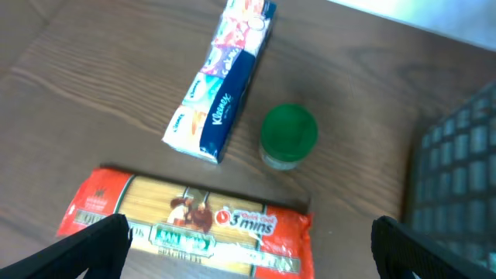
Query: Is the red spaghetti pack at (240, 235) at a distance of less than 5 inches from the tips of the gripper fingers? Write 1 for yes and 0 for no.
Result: 0
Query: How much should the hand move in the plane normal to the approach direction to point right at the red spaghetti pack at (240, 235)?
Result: 0.4 inches left and 6.5 inches down
